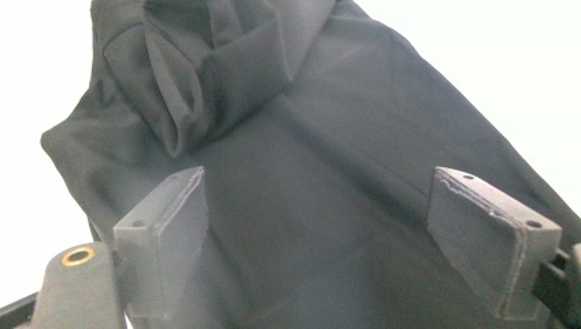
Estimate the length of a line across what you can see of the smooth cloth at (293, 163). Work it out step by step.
Real size ~ 24.7 cm
Endpoints: (54, 162), (526, 165)
Apparent size = sqrt((526 - 54)**2 + (165 - 162)**2) = 472 px
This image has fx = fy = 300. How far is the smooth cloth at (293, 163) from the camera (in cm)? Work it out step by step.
Distance = focal length * real size / apparent size = 300 * 24.7 / 472 = 15.7 cm
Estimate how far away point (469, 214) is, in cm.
7.6
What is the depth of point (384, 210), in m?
0.150
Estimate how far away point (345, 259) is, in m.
0.143
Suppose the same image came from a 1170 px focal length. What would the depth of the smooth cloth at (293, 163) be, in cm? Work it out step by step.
Distance = focal length * real size / apparent size = 1170 * 24.7 / 472 = 61.2 cm
